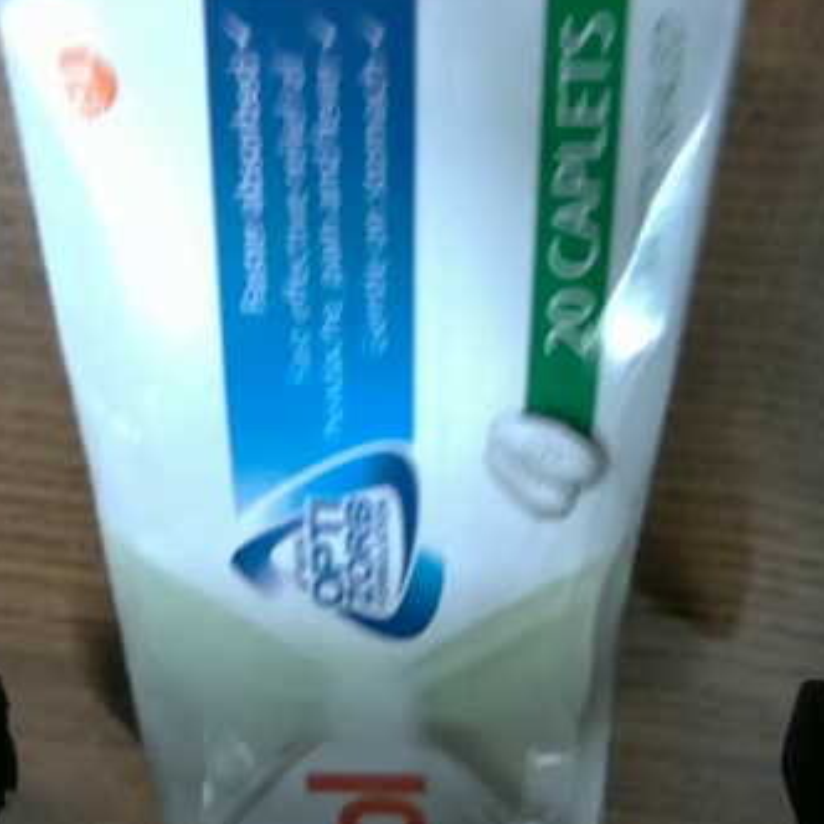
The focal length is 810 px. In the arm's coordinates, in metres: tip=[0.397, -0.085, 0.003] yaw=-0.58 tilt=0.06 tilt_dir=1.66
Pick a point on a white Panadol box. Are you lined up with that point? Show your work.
White Panadol box: at (371, 177)
Where the gripper would land: (395, 721)
Offset right in the image ≈ -0.001 m
Offset up in the image ≈ 0.062 m
Image right, in the arm's axes = (cos(yaw), sin(yaw)) = (cos(-0.58), sin(-0.58)) = (0.836, -0.548)
Image up, in the arm's axes = (-sin(yaw), cos(yaw)) = (0.548, 0.836)
Move = offset right * image right + offset up * image up = -0.001 * (0.836, -0.548) + 0.062 * (0.548, 0.836) = (0.033, 0.052) m
Target = tip + move = (0.397, -0.085) + (0.033, 0.052) = (0.430, -0.033) m
Distance to move = sqrt(0.033^2 + 0.052^2) = 0.062 m
Lined up (within 0.02 m)? 0.062 >= 0.02, so no
